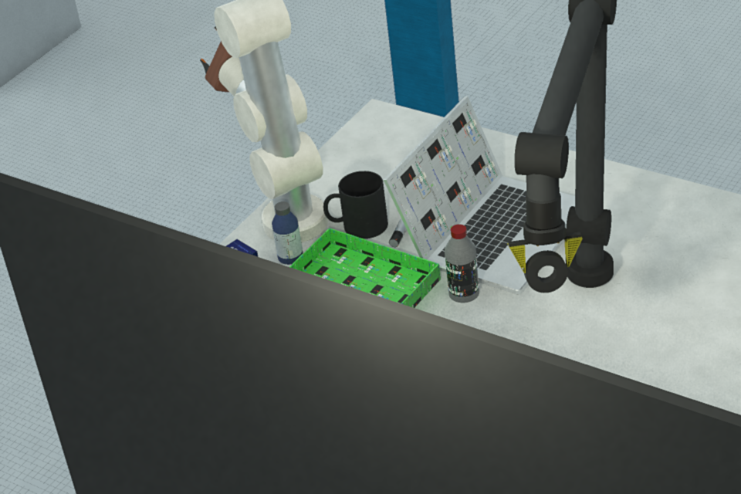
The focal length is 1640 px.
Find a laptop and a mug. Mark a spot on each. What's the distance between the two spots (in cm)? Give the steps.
Laptop: at (465, 196), depth: about 336.4 cm
Mug: at (360, 204), depth: about 330.4 cm
Gap in the image plane: about 21.6 cm
Depth gap = 336.4 - 330.4 = 6.0 cm
Straight-line distance = sqrt(gap in the image plane^2 + depth gap^2) = sqrt(21.6^2 + 6.0^2) = 22.4 cm
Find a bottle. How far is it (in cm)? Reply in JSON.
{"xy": [286, 234], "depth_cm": 327.0}
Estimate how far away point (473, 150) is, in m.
3.39
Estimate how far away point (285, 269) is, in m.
2.46
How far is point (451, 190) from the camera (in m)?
3.33
